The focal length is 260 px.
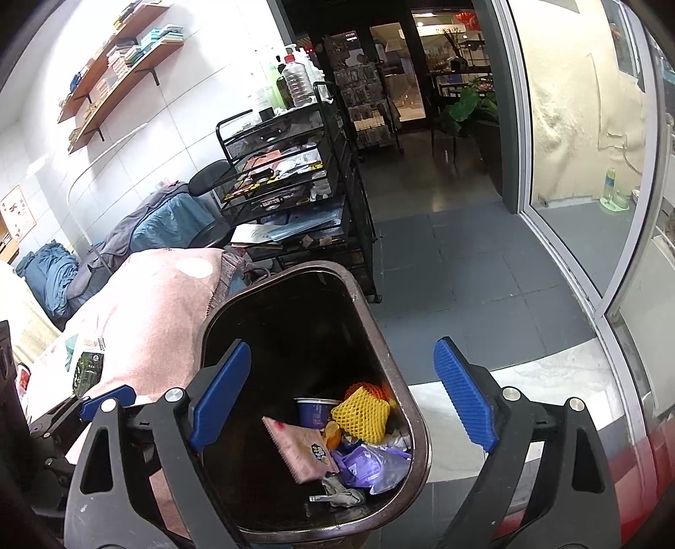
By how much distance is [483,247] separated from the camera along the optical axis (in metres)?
1.171

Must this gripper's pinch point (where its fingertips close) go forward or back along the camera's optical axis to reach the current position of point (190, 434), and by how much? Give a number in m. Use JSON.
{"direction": "back", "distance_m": 0.070}

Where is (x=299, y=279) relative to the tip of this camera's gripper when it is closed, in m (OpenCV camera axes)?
(-0.057, -0.029, 0.204)

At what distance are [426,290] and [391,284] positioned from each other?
17.0 centimetres

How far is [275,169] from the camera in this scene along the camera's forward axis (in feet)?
2.047

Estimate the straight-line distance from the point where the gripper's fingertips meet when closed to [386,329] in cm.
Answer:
90.2

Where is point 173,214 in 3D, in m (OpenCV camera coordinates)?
(-0.812, -0.283, 1.037)

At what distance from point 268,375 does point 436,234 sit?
4.005 ft

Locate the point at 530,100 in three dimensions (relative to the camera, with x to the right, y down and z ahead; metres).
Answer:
(0.895, -0.824, 0.779)

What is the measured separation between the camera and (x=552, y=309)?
2.544 feet

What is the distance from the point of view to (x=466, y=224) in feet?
4.431

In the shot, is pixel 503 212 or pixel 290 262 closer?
pixel 290 262

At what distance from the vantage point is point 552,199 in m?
1.091

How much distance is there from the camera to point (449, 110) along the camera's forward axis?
1.492 metres

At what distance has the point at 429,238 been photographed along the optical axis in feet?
4.431

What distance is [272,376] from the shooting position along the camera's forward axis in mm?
399

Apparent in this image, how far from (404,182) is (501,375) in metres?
1.719

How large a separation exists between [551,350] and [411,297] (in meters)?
0.631

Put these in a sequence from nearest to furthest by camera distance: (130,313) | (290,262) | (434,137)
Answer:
(130,313), (290,262), (434,137)

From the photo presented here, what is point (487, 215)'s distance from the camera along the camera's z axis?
1.353 m

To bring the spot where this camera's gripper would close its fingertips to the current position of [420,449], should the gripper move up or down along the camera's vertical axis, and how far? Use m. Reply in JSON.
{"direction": "down", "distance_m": 0.083}

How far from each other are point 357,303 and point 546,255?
1210 mm

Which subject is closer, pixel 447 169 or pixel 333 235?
pixel 333 235

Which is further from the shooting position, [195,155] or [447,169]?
[447,169]

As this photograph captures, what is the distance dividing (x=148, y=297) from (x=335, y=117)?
726 mm

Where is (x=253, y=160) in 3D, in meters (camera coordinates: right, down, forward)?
(-0.258, -0.326, 0.672)

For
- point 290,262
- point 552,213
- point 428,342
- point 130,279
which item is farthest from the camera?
point 552,213
